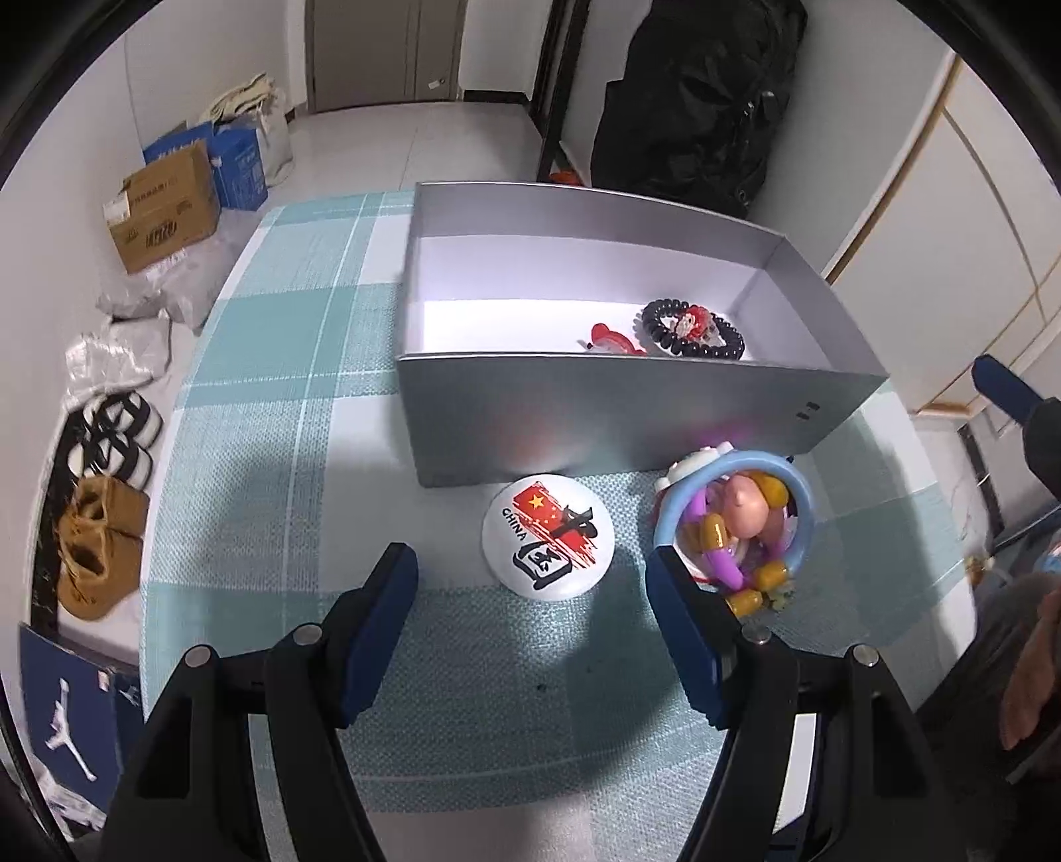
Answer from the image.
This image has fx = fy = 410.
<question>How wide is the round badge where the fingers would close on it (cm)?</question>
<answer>About 4.2 centimetres.</answer>
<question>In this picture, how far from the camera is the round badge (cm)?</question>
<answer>About 12.6 centimetres.</answer>
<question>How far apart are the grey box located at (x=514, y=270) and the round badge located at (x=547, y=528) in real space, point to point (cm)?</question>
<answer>About 11.4 centimetres.</answer>
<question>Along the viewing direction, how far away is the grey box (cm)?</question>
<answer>About 17.0 centimetres.</answer>
